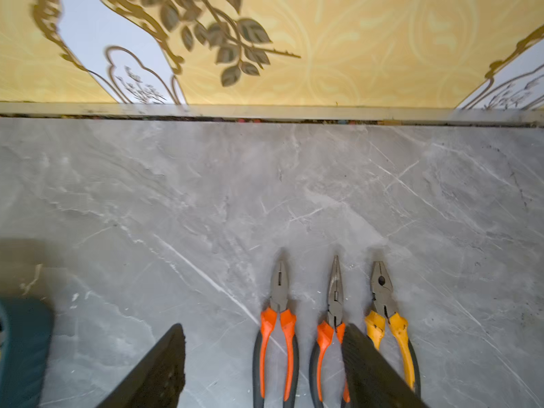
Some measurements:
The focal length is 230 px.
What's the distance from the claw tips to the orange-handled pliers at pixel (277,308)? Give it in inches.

8 inches

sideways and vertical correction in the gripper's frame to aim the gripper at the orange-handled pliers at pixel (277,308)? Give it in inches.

right 1 inch and down 6 inches

